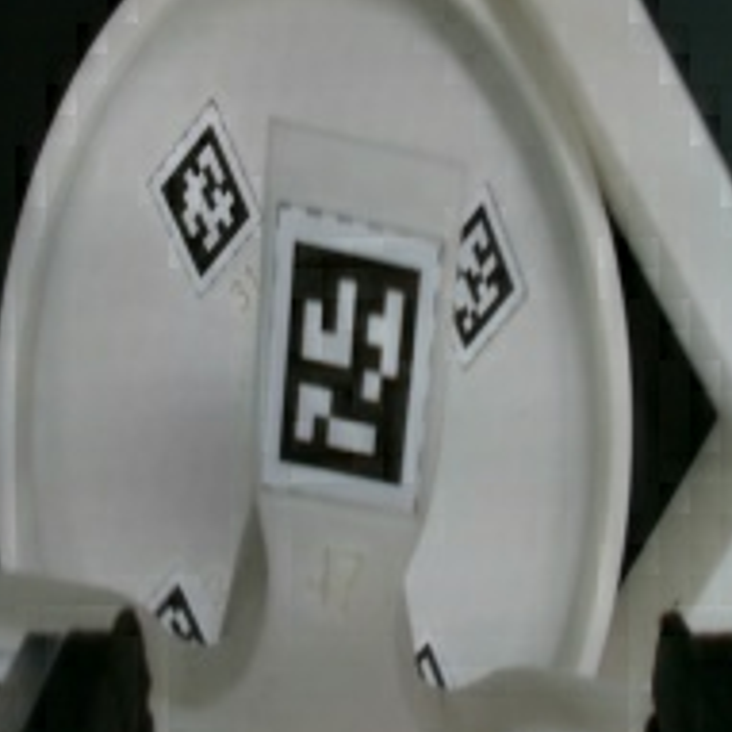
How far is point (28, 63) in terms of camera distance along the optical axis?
187 millimetres

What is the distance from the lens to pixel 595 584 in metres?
0.209

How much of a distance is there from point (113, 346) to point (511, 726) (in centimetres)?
14.7

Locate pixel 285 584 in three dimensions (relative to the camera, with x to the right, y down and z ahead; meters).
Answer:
(-0.013, 0.020, 0.097)

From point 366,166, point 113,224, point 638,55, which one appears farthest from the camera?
point 113,224

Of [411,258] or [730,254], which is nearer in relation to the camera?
[411,258]

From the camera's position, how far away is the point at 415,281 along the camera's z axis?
9.2cm

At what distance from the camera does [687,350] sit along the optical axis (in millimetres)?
211

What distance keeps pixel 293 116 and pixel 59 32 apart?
73 millimetres

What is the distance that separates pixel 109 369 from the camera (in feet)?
0.650

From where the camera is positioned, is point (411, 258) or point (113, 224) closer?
point (411, 258)

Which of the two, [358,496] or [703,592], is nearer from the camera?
[358,496]

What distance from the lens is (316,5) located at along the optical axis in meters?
0.188

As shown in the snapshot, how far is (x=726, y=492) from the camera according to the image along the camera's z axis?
20.5 centimetres

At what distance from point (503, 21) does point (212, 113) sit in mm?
91

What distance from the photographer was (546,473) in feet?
0.698

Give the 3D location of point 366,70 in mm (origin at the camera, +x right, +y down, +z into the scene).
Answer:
(0, -53, 192)

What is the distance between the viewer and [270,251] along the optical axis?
0.296 feet

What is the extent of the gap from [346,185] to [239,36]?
0.370ft

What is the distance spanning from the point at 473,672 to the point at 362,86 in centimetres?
12.3

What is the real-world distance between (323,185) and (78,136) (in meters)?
0.122

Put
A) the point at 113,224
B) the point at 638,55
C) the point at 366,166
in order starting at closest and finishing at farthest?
the point at 366,166
the point at 638,55
the point at 113,224

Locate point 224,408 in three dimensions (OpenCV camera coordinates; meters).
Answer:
(-0.048, 0.008, 0.203)
